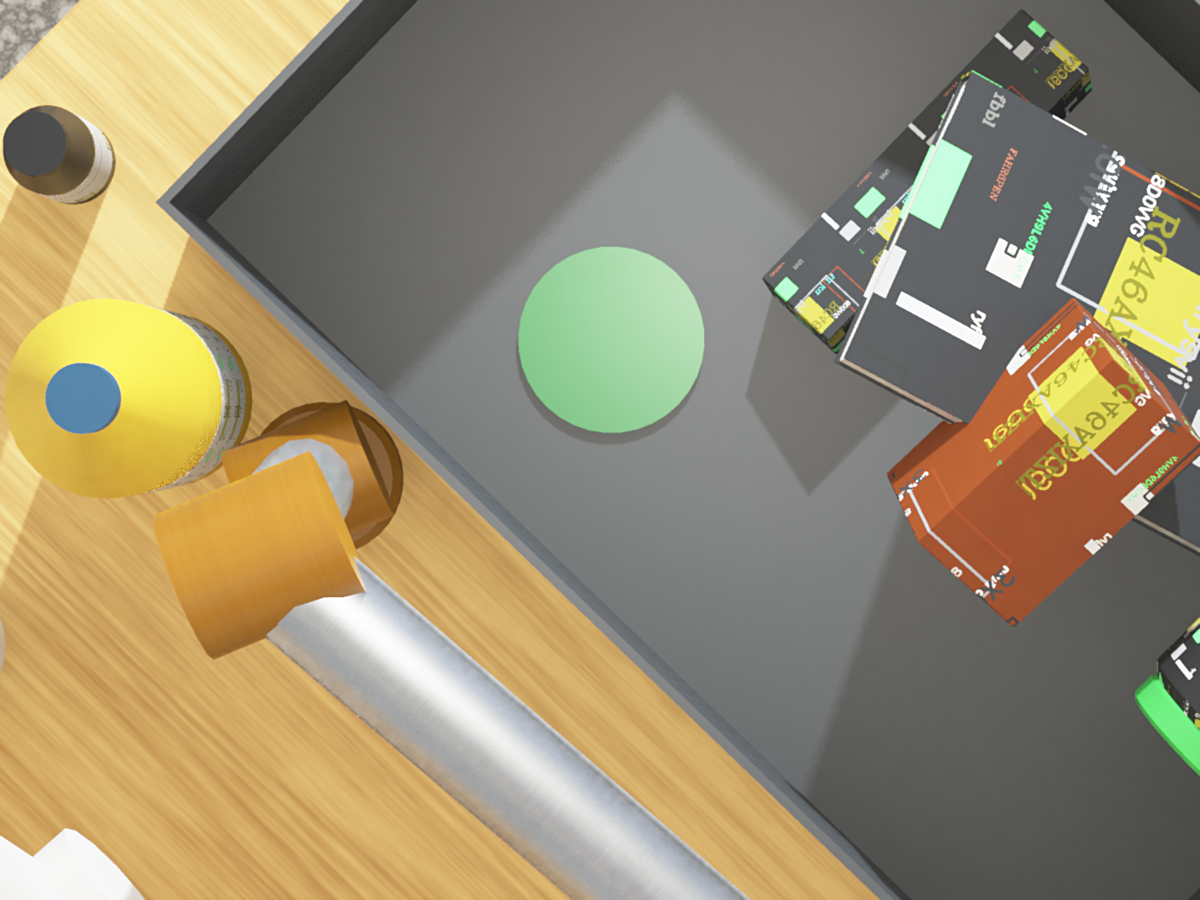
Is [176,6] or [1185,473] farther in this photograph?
[176,6]

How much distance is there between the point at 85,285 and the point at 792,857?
45.7cm

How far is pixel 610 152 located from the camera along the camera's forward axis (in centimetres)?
188.0

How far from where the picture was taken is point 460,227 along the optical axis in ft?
6.17

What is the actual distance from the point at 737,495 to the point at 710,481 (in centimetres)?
1.5

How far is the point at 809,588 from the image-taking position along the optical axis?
6.176 ft

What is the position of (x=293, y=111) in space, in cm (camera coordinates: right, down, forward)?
(-14.9, -16.4, 182.2)

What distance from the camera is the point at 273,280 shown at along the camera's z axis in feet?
6.17

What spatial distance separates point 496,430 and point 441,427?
0.091 feet

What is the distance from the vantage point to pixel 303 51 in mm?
1712

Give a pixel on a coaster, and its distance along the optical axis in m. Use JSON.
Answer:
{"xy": [611, 339], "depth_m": 1.877}

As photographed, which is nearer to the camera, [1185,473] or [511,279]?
[1185,473]

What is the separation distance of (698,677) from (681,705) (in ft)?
0.55

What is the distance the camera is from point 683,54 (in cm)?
187.9

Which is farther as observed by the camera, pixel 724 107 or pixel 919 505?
pixel 724 107

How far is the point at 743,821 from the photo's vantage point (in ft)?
6.19

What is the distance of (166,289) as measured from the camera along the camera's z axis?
6.177ft

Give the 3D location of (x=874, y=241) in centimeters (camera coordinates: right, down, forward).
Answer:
(13.4, -10.2, 183.5)
